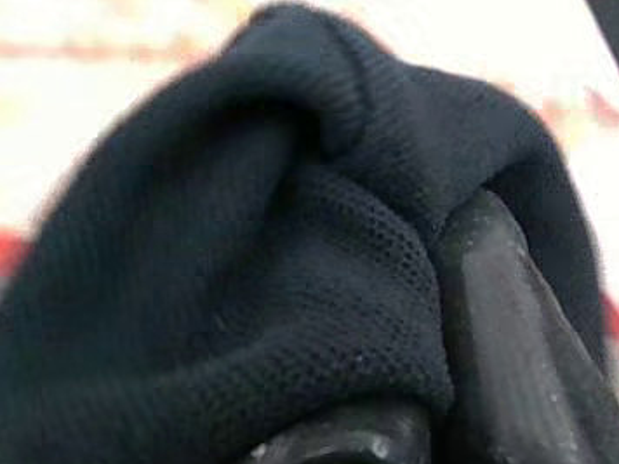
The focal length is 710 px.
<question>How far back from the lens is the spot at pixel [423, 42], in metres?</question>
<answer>0.339</answer>
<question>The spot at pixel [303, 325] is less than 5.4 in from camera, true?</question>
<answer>Yes</answer>
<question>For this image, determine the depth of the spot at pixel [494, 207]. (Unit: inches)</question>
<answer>3.4</answer>
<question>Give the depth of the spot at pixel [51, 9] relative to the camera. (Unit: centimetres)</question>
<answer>35.2</answer>
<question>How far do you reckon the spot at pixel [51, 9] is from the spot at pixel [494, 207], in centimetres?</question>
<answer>31.7</answer>
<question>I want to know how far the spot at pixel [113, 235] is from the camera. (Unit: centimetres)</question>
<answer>6.8</answer>
